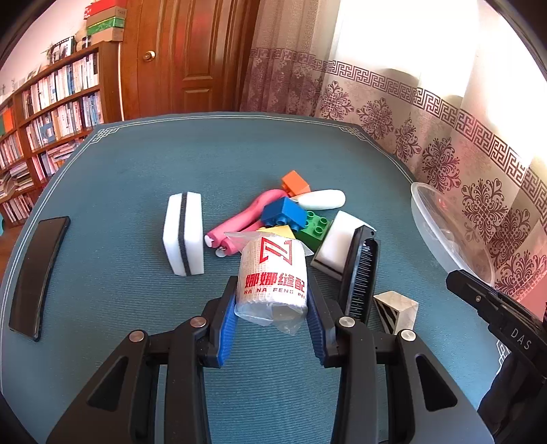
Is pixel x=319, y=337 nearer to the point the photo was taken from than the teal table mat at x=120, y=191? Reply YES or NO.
YES
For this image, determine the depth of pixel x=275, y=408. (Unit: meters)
Around 0.112 m
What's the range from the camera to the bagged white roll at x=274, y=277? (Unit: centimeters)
Around 8.9 cm
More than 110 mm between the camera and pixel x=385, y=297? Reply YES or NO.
YES
